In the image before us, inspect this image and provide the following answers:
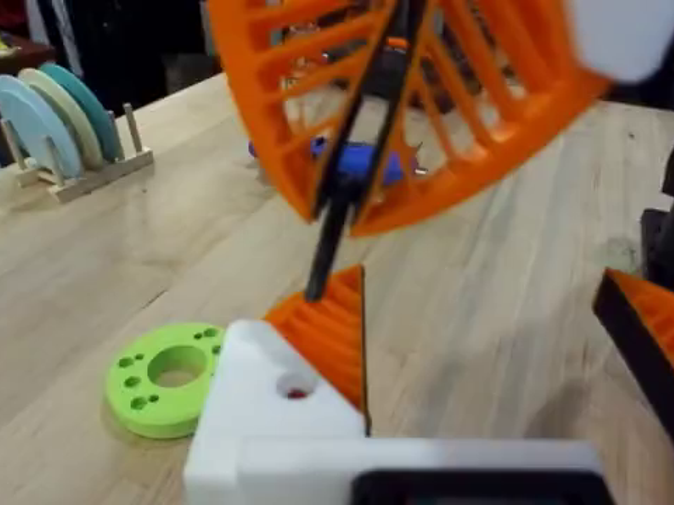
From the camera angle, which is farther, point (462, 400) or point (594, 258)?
point (594, 258)

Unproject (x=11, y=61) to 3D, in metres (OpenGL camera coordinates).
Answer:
(-0.863, 0.510, -1.412)

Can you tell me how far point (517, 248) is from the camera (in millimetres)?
496

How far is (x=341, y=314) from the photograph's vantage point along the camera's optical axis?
0.13m

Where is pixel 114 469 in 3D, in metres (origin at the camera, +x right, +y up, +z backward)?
(-0.131, -0.128, -0.308)

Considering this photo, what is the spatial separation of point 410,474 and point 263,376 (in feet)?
0.12

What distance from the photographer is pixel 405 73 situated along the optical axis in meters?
0.12

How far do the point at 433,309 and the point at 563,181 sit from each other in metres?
0.30

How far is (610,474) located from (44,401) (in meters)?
0.36

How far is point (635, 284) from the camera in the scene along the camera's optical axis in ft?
0.47

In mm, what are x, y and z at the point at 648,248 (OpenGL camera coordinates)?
(295, 3, -471)

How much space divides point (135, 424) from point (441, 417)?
0.634ft

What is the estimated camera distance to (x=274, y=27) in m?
0.12

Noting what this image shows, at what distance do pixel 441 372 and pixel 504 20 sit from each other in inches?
11.66

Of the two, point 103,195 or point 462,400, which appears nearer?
point 462,400

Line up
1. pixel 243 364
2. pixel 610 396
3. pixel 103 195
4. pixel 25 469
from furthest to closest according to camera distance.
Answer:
pixel 103 195 → pixel 610 396 → pixel 25 469 → pixel 243 364

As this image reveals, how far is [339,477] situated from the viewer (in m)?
0.09

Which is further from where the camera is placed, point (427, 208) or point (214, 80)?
point (214, 80)

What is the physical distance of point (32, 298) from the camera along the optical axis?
43.4 cm

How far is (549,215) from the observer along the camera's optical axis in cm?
55.0

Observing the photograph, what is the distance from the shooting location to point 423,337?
39.6cm

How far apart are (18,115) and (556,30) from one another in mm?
580

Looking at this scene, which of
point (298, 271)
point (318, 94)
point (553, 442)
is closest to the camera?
point (553, 442)
